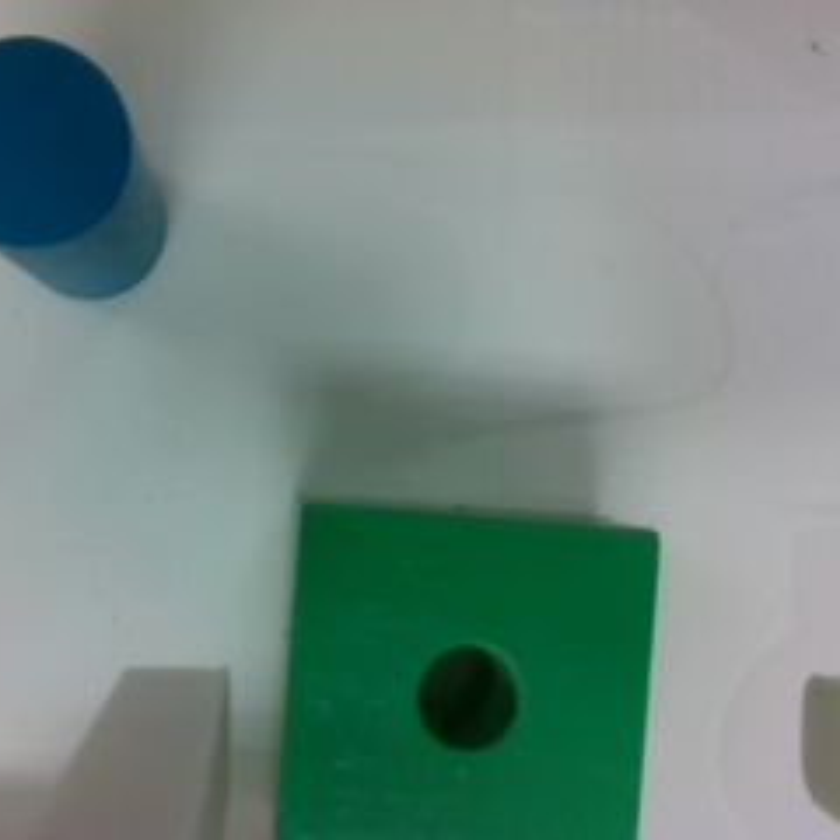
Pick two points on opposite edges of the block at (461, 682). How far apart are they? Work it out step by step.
Real size ≈ 5.9 cm
Endpoints: (291, 670), (644, 695)
Size in pixels = √((644 - 291)² + (695 - 670)²) = 354 px
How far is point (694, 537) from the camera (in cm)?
21.0
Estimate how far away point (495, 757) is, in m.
0.18
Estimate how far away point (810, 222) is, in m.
0.21
